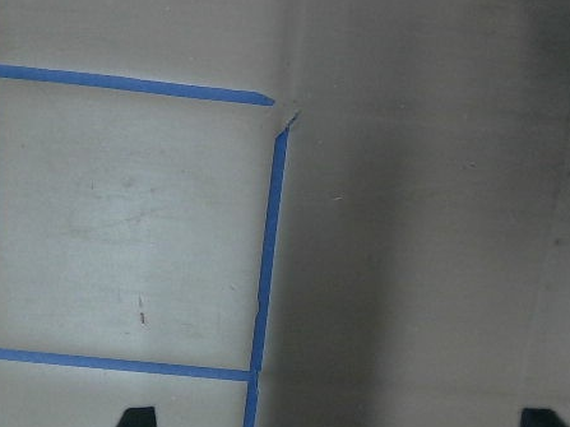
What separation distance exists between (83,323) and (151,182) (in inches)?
5.32

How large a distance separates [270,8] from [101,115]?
0.161 meters

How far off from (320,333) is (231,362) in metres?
0.082

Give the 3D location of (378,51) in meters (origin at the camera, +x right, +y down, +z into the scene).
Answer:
(0.075, -0.130, 0.480)

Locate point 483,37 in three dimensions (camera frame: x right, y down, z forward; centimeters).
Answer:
(16.1, -14.2, 48.2)

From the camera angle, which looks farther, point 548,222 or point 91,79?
point 548,222

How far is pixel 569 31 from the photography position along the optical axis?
0.485 metres

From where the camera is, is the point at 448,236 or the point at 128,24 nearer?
the point at 128,24

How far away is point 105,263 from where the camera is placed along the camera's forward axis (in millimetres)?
495

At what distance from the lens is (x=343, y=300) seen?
508mm

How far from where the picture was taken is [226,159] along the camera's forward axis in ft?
1.597

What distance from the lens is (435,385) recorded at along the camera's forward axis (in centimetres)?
52.2

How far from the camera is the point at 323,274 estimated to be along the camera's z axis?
1.653ft

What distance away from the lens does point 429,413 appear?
1.725 ft

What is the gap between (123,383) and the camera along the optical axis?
1.673 ft

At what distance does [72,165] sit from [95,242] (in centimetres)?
6.7

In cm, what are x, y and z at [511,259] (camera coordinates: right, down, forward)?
(19.5, 4.0, 50.9)

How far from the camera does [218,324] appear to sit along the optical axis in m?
0.506

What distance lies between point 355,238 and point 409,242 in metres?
0.047

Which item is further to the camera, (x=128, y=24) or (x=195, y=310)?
(x=195, y=310)

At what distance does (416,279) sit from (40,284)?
32.0 cm
